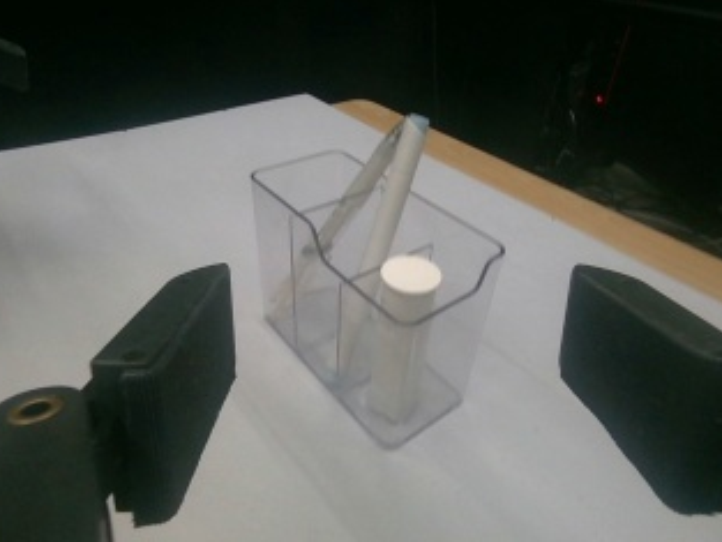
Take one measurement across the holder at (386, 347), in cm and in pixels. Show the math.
Actual span ≈ 13.3 cm
Edge pixels: (256, 235), (471, 361)
Apparent span = √((471 - 256)² + (361 - 235)²) = 249 px
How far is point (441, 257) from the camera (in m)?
0.253
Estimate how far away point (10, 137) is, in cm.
64.9
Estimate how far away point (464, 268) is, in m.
0.242
